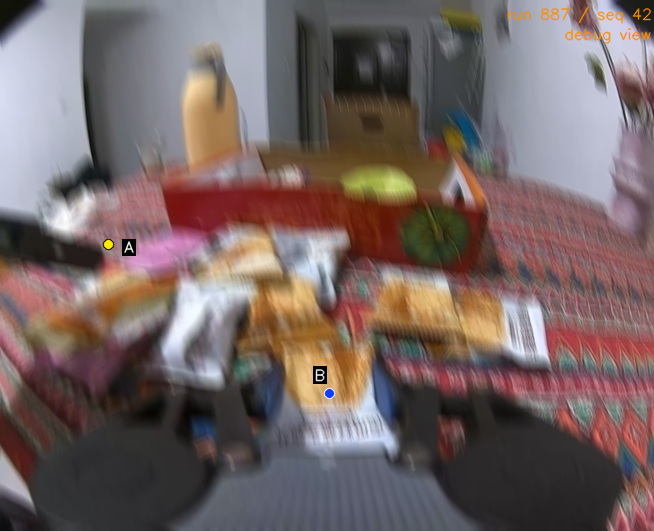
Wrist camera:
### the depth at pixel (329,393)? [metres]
approx. 0.13 meters

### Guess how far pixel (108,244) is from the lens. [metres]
approx. 0.33 meters

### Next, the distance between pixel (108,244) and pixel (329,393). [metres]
approx. 0.38 meters

